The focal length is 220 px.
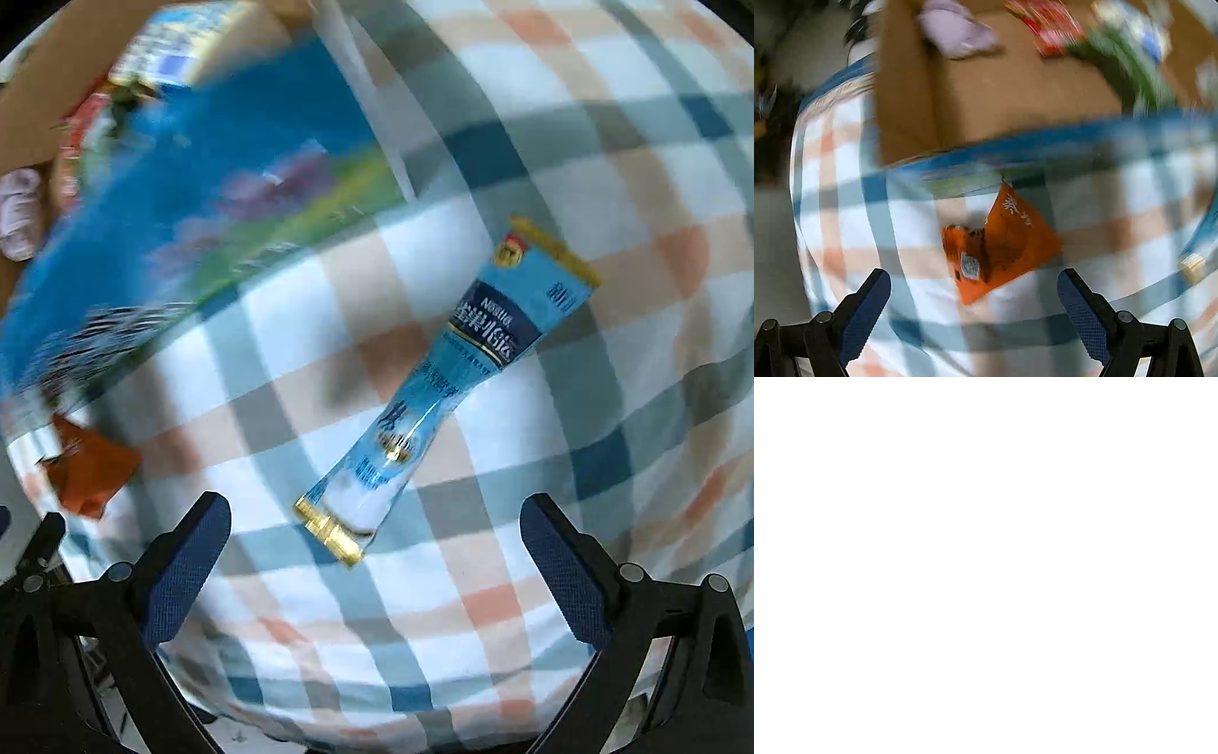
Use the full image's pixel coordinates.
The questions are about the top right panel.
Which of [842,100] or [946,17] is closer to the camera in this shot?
[946,17]

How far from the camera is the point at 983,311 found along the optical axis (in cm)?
15.6

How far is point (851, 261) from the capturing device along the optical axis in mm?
179

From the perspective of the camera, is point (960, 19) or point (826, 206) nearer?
point (960, 19)

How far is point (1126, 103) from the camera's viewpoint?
0.553ft

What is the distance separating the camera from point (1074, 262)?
15.7 centimetres

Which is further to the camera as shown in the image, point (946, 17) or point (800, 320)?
point (800, 320)

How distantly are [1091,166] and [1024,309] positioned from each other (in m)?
0.13

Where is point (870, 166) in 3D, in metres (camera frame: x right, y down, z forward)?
(-0.111, -0.023, 0.194)

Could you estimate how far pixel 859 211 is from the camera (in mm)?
186

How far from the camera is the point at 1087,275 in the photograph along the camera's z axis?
0.502 feet

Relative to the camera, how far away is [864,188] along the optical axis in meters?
0.19

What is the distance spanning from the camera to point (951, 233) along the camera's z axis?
14.4cm

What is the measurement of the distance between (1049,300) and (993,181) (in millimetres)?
102

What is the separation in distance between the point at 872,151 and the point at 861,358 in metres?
0.23

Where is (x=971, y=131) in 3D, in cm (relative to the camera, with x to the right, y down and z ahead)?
(-1.2, -4.8, 18.5)

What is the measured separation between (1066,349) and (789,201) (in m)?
0.67
